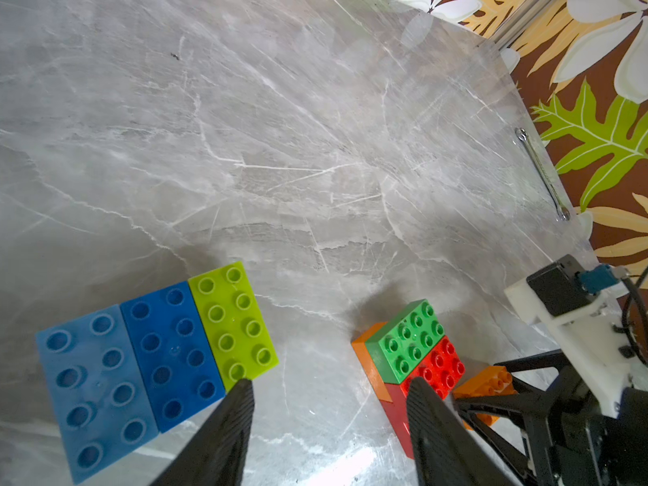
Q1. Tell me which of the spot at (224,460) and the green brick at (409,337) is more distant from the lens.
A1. green brick at (409,337)

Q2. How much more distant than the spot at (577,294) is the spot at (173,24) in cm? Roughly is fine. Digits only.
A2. 7

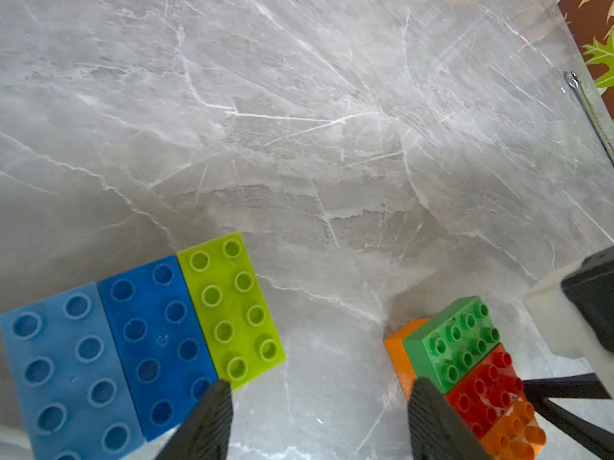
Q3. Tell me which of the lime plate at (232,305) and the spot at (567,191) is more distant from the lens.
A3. spot at (567,191)

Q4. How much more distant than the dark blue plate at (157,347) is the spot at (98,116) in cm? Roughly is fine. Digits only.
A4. 5

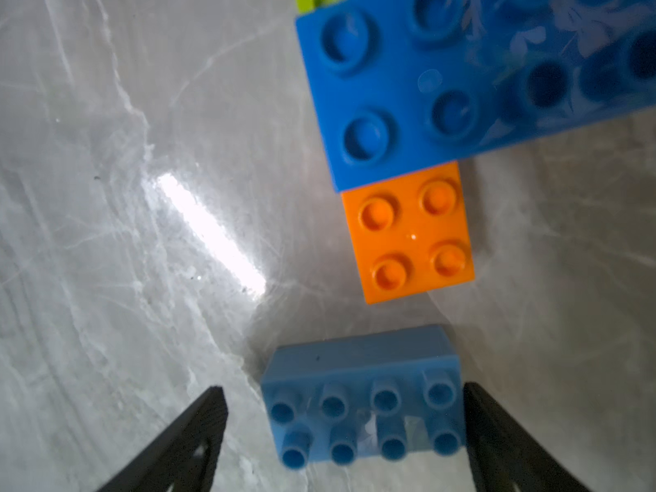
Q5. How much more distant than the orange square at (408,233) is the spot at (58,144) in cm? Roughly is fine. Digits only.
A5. 2

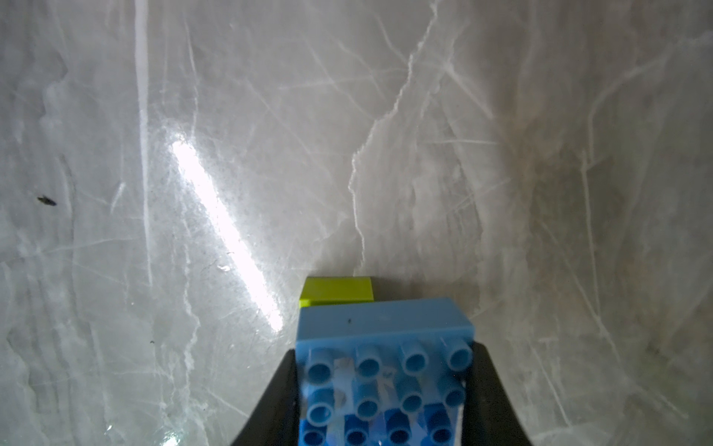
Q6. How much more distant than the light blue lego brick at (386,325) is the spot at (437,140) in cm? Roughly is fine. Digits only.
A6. 2

